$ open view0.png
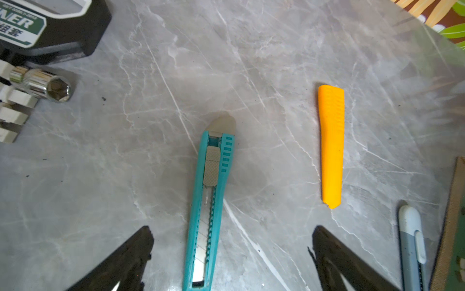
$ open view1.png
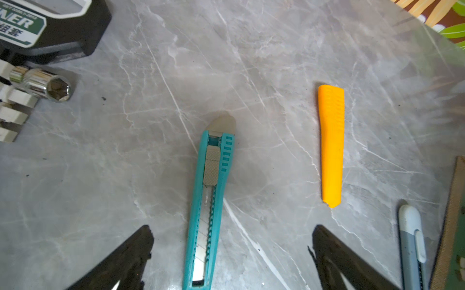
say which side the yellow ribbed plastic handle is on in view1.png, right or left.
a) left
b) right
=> b) right
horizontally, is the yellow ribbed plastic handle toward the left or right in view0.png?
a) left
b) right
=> b) right
